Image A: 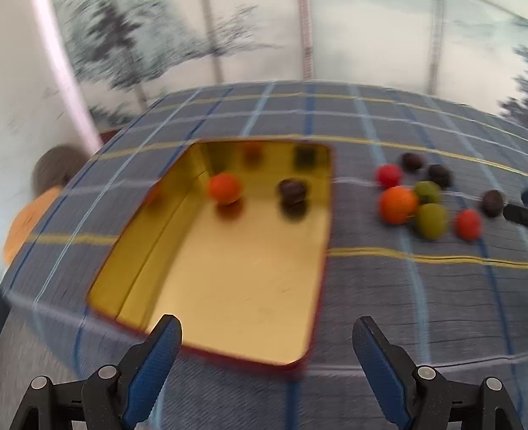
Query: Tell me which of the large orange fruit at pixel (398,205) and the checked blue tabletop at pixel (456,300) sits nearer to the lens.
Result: Looks like the checked blue tabletop.
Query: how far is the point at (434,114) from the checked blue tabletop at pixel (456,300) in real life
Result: roughly 0.481 m
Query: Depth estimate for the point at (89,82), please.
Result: It's about 1.224 m away.
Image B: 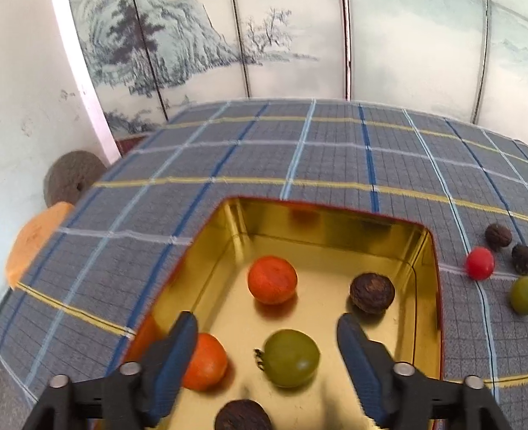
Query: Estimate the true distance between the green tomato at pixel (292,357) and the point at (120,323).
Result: I get 0.159 m.
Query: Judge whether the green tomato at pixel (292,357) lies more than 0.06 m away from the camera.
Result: yes
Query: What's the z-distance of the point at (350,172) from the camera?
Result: It's about 0.321 m away.
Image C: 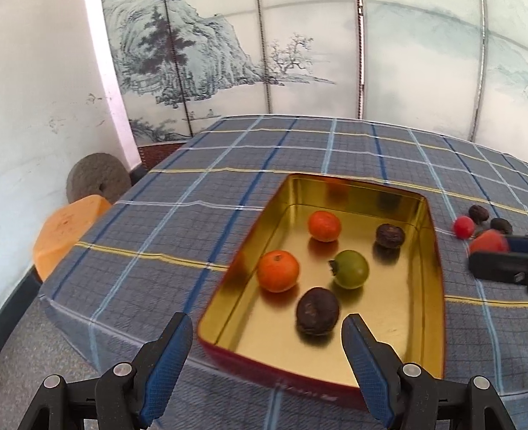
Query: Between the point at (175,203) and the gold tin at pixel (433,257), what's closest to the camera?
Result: That would be the gold tin at pixel (433,257).
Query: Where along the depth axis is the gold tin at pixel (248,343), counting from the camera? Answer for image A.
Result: 0.185 m or so.
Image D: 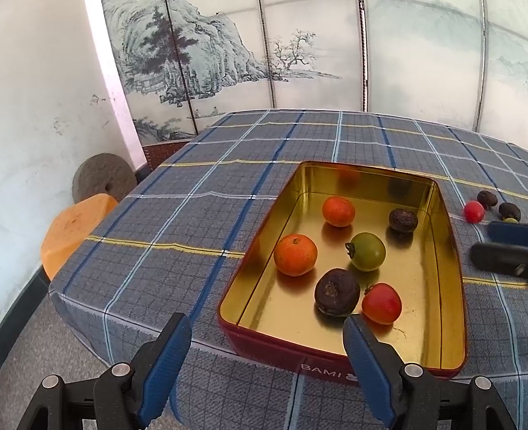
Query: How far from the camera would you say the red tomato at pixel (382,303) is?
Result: Close to 0.179 m.
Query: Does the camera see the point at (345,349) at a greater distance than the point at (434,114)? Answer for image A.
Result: no
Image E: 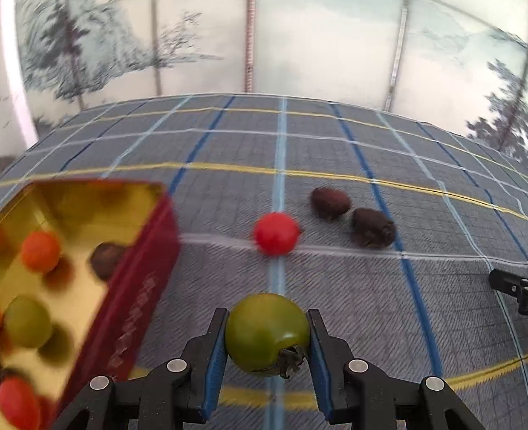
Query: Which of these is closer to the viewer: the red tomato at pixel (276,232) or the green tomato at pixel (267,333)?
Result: The closer one is the green tomato.
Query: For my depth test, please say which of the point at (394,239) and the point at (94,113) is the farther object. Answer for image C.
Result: The farther one is the point at (94,113).
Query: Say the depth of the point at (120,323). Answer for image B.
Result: Somewhere near 0.195 m.
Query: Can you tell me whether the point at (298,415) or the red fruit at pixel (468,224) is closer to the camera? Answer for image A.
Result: The point at (298,415) is closer.
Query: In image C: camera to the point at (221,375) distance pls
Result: Looks like 0.179 m.
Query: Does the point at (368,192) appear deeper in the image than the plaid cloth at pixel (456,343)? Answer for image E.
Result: yes
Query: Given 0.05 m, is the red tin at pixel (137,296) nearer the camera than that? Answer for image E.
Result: no
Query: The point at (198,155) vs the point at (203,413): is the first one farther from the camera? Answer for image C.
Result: yes
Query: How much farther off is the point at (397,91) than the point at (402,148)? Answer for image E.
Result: My estimate is 0.399 m.
